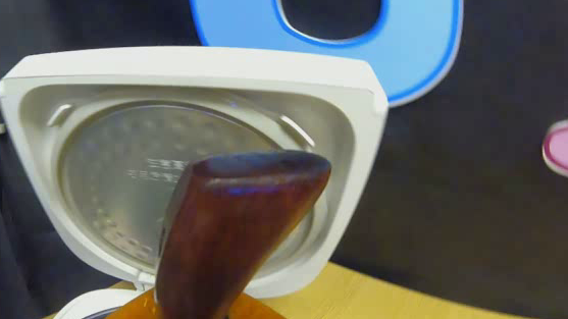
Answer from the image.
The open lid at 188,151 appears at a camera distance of 18.8 cm.
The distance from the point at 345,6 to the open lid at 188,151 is 21.4 cm.
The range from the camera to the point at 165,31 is 38.1 cm.
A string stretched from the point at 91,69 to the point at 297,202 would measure 15.1 cm.
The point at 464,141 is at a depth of 30.8 cm.
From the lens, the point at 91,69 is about 15.3 cm away.
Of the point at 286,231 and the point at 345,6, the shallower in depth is the point at 286,231.
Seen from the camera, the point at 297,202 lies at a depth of 7.3 cm.
